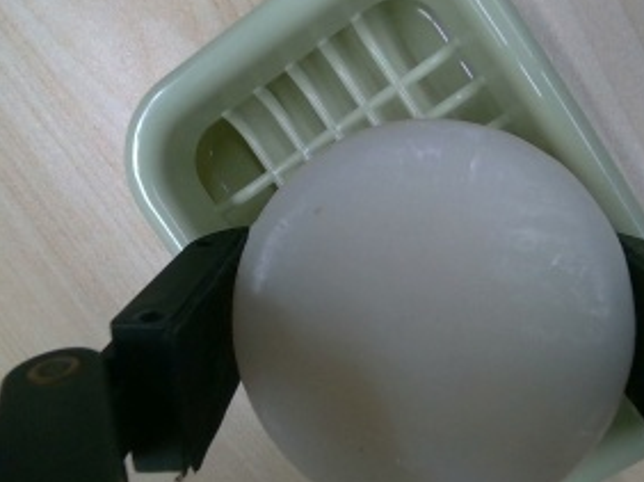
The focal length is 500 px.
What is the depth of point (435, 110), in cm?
11.6
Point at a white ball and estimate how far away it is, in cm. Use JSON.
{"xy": [435, 309], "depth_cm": 7.4}
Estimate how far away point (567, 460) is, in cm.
7.7
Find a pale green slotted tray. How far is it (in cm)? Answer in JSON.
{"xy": [391, 39], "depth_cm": 11.4}
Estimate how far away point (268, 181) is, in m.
0.119
